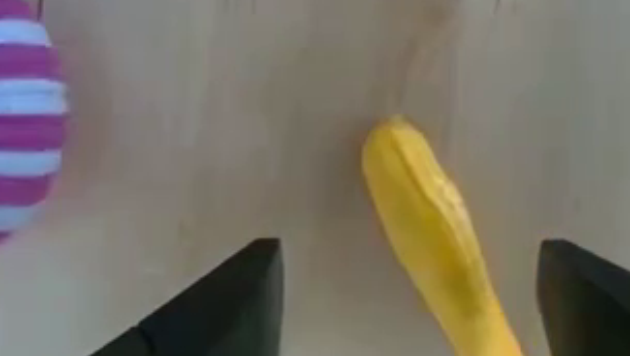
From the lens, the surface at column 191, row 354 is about 6.9 cm away.
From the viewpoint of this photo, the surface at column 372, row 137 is 12.3 cm away.
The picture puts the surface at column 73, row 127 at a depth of 13.4 cm.
